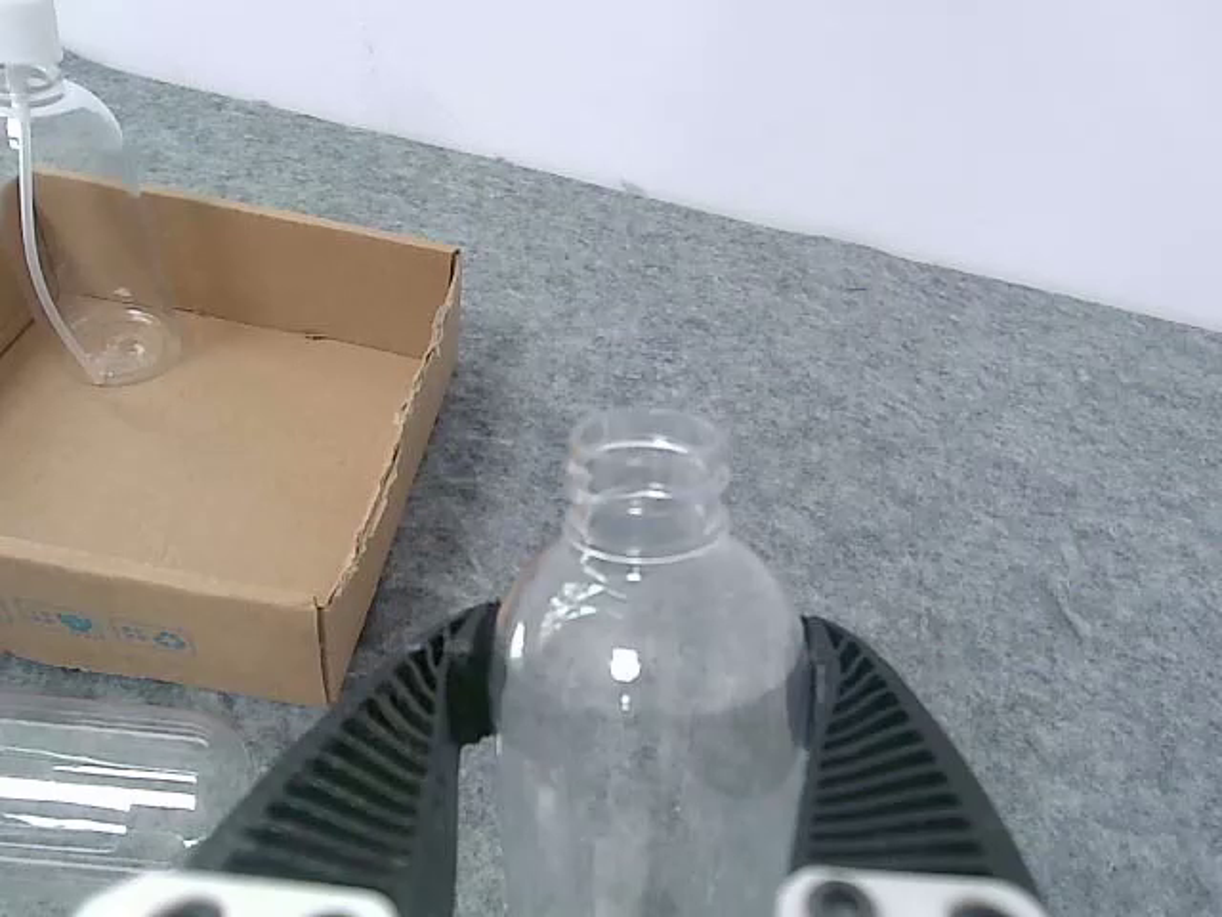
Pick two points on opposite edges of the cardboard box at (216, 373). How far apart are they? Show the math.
True span ≈ 14.7 cm
Endpoints: (169, 678), (243, 206)
Apparent span = √((243 − 169)² + (678 − 206)²) = 478 px
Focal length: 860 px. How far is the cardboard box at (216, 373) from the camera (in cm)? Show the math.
Depth = focal length × true span ÷ apparent span = 860 × 14.7 ÷ 478 = 26.4 cm
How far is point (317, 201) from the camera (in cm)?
36.0
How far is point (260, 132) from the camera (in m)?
0.387
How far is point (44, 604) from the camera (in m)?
0.205
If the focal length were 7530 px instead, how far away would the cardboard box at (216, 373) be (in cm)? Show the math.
Depth = focal length × true span ÷ apparent span = 7530 × 14.7 ÷ 478 = 231.6 cm
